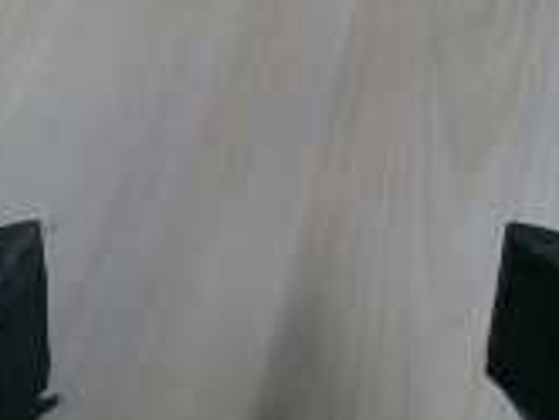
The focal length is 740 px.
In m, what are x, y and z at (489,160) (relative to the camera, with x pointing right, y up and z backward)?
(0.053, 0.012, -0.193)

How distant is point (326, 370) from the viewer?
0.16 metres

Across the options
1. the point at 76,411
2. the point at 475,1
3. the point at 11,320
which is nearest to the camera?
the point at 11,320

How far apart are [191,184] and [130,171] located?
1.5 cm

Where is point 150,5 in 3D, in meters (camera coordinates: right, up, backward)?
(-0.037, 0.059, -0.210)

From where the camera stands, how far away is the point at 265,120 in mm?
192

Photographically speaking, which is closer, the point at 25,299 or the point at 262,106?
the point at 25,299

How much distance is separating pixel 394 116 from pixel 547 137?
4.0cm

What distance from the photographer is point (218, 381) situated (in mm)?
154

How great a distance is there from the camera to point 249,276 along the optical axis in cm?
16.8

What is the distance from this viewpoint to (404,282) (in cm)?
17.2

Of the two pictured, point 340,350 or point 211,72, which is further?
point 211,72

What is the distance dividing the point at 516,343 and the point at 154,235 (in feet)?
0.31

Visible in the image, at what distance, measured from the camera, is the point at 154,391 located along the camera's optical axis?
15.1 centimetres

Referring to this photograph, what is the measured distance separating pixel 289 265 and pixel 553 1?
0.406 feet

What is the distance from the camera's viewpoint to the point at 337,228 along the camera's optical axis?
177mm

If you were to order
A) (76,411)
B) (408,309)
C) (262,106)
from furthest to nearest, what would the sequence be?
1. (262,106)
2. (408,309)
3. (76,411)

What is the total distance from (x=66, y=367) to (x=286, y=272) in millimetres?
53

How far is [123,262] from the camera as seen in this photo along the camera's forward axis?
0.543 feet

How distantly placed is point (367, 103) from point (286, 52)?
0.089 feet

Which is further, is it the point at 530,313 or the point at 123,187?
the point at 123,187

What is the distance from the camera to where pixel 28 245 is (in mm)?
90

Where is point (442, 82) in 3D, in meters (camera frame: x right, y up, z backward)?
(0.044, 0.034, -0.206)
